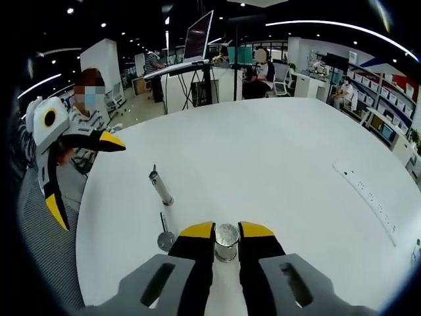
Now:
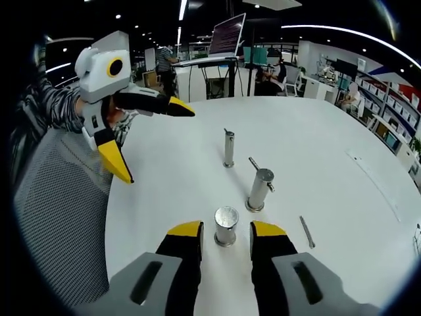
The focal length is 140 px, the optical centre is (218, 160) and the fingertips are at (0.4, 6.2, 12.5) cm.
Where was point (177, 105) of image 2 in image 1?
[107, 141]
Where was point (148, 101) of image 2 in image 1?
[85, 140]
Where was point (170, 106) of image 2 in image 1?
[102, 143]
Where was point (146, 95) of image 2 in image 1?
[81, 134]
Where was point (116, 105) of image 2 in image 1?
[63, 145]
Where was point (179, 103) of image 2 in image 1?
[108, 139]
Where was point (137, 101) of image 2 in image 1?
[77, 140]
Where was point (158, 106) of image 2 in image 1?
[94, 143]
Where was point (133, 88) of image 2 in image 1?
[73, 128]
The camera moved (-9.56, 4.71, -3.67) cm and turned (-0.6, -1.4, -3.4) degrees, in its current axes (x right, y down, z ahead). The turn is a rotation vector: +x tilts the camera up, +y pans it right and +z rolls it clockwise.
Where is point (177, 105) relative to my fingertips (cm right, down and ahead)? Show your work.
Same point in image 1: (107, 141)
Lens distortion: too large to triangulate
Estimated depth ≈ 20.0 cm
Right of the camera ≈ -6.5 cm
Down from the camera ≈ -8.7 cm
From the fingertips = (right, down, depth) - fingertips = (-6.5, -8.7, 20.0) - (0.4, 6.2, 12.5) = (-6.9, -14.9, 7.5) cm
Would the fingertips close on that exact spot? no
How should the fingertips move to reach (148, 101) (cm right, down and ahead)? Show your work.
Same point in image 1: (85, 140)
Lens distortion: too large to triangulate
Estimated depth ≈ 18.4 cm
Right of the camera ≈ -10.9 cm
Down from the camera ≈ -9.2 cm
From the fingertips = (right, down, depth) - fingertips = (-10.9, -9.2, 18.4) - (0.4, 6.2, 12.5) = (-11.3, -15.4, 5.9) cm
Would the fingertips close on that exact spot? no
